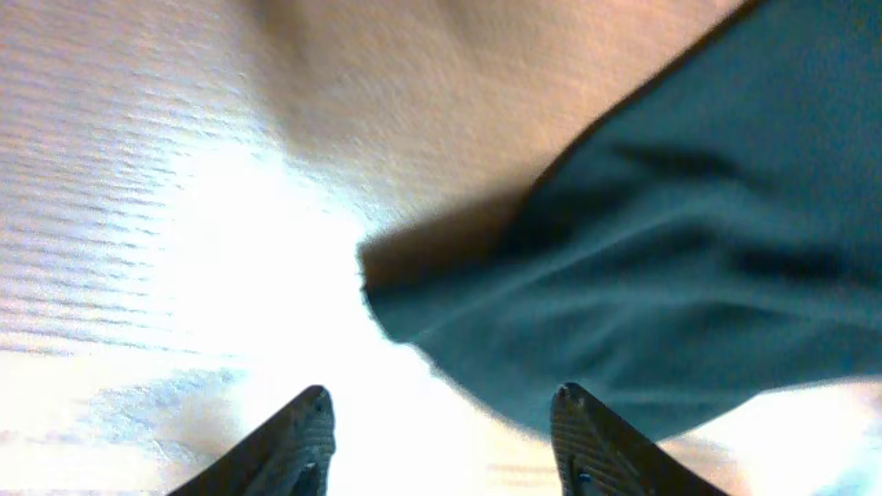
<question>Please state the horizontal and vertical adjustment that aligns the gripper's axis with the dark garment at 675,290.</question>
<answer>right 4.7 inches, down 1.9 inches</answer>
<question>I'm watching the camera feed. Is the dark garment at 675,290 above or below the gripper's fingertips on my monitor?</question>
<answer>above</answer>
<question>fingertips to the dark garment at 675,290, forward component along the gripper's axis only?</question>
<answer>5.0 inches</answer>
